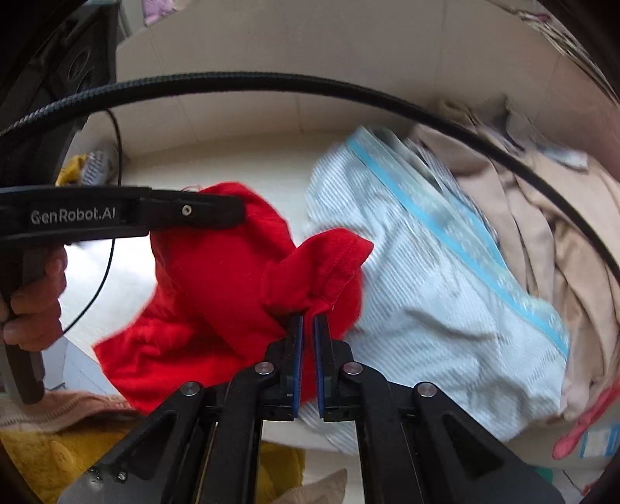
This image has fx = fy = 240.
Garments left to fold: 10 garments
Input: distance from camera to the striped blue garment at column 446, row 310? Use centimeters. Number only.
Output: 18.1
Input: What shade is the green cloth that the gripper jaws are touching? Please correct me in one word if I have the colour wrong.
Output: Red
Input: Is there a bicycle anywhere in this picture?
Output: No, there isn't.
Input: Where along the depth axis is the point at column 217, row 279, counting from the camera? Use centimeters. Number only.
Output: 11.7
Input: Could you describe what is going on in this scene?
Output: A gripper's dark jaws are reaching into a pile of fabrics on a pale surface. Beside them is another black device with a hand holding it at the left edge. Several cloths in different colours lie around, and a black cable arches across the view.
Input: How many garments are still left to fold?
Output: There are 10 garments left to fold.
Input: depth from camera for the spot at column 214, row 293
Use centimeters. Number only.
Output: 11.8
